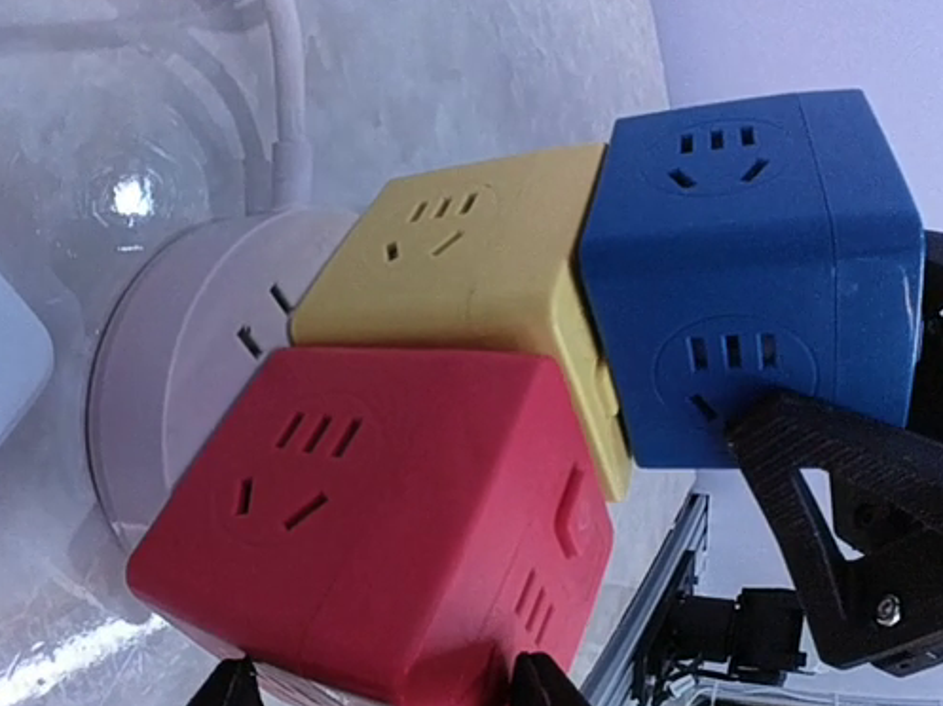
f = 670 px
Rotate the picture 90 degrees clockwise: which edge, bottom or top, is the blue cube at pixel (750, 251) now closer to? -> bottom
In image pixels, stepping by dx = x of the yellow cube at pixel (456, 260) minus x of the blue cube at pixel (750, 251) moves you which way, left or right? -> left
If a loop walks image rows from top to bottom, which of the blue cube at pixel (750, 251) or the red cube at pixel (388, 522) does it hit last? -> the red cube
